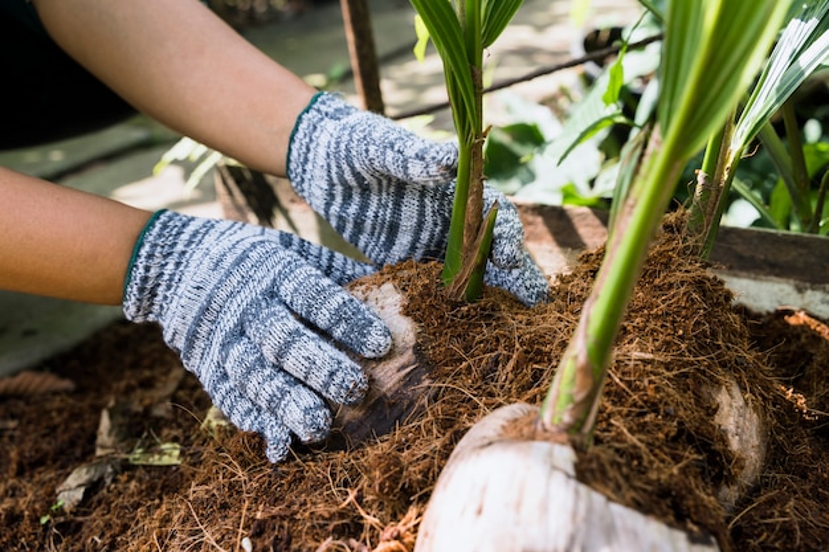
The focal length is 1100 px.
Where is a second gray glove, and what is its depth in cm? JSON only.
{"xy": [256, 321], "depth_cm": 75.8}
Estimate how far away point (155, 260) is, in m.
0.804
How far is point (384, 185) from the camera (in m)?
0.837
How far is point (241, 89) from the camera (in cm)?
90.0
